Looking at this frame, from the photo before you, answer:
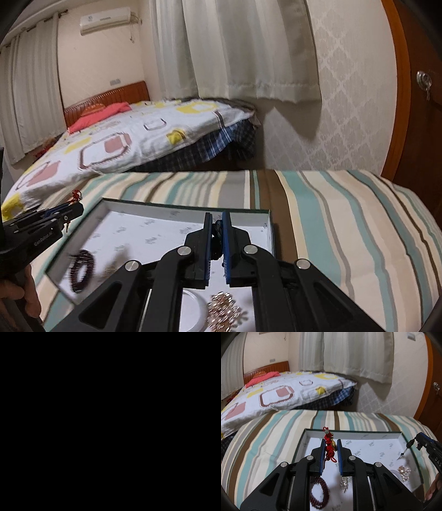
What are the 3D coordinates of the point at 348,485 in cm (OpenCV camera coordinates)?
(3.6, 13.9, 14.0)

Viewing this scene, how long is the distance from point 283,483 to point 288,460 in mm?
168

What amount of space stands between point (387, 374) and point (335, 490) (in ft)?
2.70

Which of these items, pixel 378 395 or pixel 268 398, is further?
pixel 378 395

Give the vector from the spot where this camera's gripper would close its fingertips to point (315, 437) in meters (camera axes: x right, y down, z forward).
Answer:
(-0.046, 0.014, 0.115)

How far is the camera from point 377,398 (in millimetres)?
773

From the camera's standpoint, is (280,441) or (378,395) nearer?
(280,441)

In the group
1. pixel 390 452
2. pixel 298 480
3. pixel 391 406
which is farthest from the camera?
pixel 391 406

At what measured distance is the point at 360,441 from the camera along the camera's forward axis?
0.785ft

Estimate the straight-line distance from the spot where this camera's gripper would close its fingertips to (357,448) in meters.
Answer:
0.12

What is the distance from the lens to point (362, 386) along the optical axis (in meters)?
0.83

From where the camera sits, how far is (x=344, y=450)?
0.296 ft

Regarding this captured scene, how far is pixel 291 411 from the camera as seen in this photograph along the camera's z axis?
38.8cm

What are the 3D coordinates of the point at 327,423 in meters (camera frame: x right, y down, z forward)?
(-0.013, 0.010, 0.295)

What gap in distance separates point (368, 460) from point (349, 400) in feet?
2.85

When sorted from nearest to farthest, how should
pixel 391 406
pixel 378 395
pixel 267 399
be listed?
pixel 267 399 → pixel 391 406 → pixel 378 395

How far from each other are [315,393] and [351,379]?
520mm

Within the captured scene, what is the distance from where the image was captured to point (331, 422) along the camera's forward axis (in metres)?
0.30

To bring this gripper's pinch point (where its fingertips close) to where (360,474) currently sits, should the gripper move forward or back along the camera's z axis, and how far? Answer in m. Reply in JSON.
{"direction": "back", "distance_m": 0.078}

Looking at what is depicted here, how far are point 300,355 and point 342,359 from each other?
98.8 cm

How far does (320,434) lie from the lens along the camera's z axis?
0.785 ft

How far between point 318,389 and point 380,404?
2.092 ft

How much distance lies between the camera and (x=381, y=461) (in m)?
0.18

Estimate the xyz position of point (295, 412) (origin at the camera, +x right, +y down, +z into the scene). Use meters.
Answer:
(-0.171, -0.040, 0.378)

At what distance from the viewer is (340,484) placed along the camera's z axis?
143 millimetres

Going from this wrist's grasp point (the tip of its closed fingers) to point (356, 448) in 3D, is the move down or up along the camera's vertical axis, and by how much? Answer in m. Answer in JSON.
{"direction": "down", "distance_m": 0.041}
